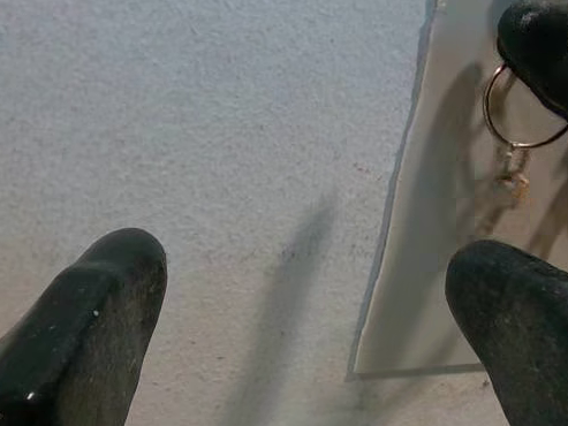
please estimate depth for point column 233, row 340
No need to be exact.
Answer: About 22 centimeters from the camera.
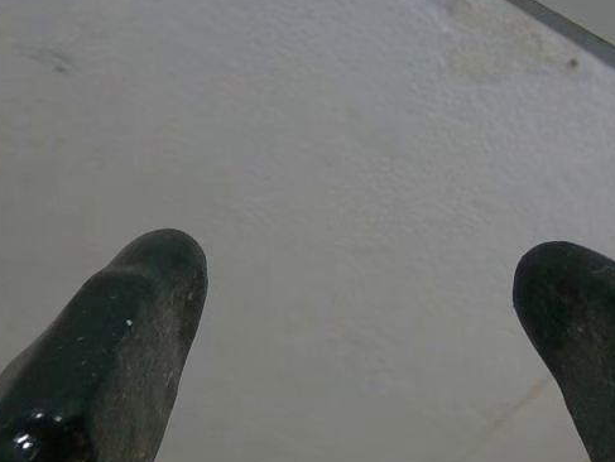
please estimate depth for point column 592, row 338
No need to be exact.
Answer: About 8 centimeters from the camera.
